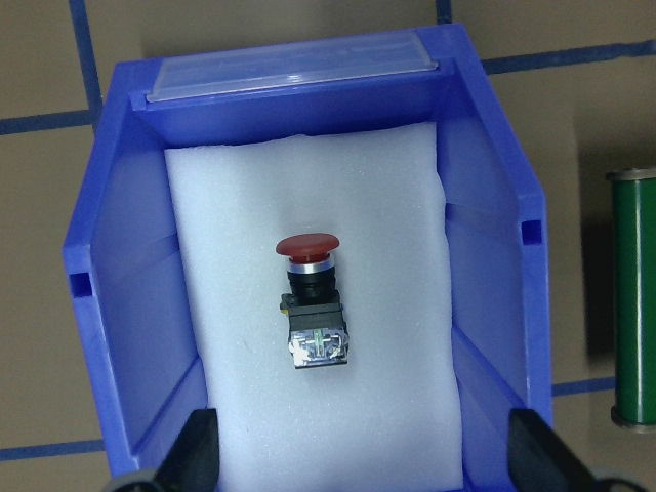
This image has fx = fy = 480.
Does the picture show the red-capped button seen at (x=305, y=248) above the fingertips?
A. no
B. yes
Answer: B.
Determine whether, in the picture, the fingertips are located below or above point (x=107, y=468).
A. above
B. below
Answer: A.
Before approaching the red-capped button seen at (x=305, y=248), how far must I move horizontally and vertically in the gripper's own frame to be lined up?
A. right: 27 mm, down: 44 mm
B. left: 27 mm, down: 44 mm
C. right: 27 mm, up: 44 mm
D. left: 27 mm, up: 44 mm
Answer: D.
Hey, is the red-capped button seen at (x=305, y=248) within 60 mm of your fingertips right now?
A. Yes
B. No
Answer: B.
